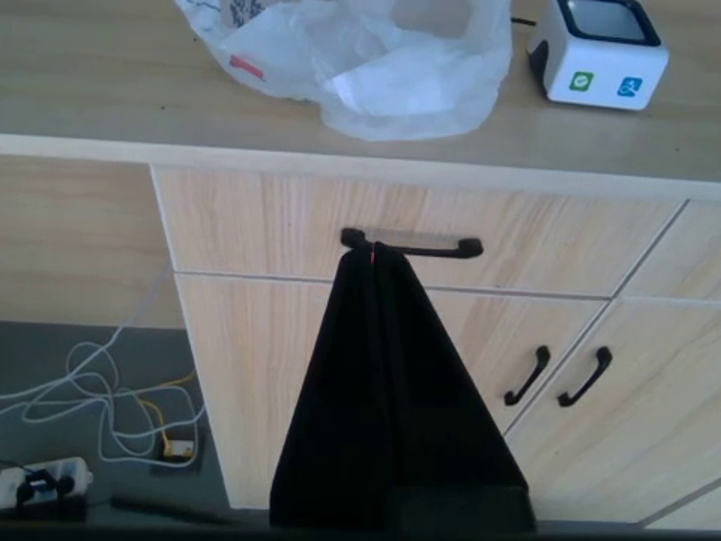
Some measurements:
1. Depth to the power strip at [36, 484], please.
101 centimeters, roughly.
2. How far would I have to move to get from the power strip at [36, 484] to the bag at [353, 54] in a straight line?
Straight line: 113 centimeters.
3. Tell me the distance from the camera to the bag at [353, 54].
Estimated at 30 centimeters.
